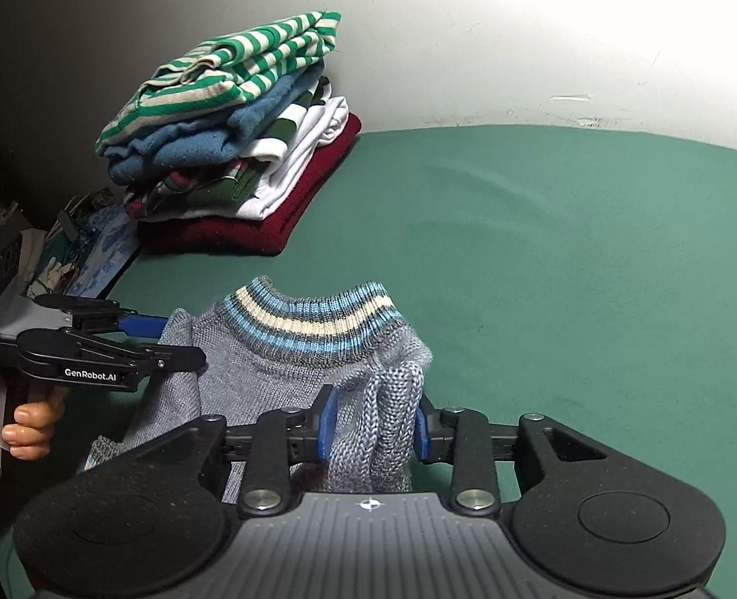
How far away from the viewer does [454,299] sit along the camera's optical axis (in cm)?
23.7

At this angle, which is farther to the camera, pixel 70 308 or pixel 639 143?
pixel 639 143

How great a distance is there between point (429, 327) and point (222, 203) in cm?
21.6

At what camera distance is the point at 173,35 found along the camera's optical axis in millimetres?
391

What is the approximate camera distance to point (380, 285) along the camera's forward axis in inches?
9.51

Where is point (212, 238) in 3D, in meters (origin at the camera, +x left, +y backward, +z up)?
(0.160, -0.347, 0.063)

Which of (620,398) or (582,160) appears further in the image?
(582,160)

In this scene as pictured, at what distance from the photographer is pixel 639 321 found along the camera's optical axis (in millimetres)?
177

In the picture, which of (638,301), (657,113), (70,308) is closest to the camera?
(638,301)

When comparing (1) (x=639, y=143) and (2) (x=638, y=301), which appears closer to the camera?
(2) (x=638, y=301)

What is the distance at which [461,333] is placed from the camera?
8.61 inches

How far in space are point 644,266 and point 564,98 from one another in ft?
0.74

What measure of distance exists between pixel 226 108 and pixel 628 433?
348mm

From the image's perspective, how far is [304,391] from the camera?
0.21 m

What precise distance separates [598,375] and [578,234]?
113 millimetres

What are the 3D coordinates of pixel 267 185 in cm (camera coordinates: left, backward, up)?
(9.7, -33.0, 10.9)

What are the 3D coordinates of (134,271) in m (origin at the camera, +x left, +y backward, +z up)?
(0.332, -0.439, 0.040)

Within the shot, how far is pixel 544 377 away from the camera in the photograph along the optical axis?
0.18 metres

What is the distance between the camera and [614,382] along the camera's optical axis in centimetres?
16.3

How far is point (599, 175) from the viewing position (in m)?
0.26

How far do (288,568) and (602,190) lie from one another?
0.32 meters

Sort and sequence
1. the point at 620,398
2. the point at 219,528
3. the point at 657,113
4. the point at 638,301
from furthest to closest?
the point at 657,113 → the point at 638,301 → the point at 620,398 → the point at 219,528

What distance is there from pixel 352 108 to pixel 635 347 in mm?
414
